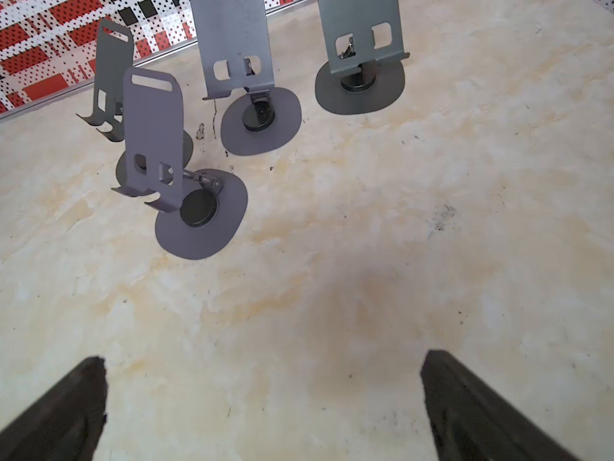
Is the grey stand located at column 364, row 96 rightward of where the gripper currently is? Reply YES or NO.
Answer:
YES
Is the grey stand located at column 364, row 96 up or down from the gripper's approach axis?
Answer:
To aim directly at the grey stand located at column 364, row 96, the end effector must shift, in its own frame, up.
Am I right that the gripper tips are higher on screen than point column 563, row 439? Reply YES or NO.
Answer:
YES.
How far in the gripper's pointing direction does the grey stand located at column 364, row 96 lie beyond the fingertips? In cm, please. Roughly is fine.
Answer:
The fingertips would draw even with the grey stand located at column 364, row 96 after a forward move of 25 cm.
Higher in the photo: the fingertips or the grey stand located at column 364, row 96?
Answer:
In the photo, the grey stand located at column 364, row 96 appears higher than the fingertips.
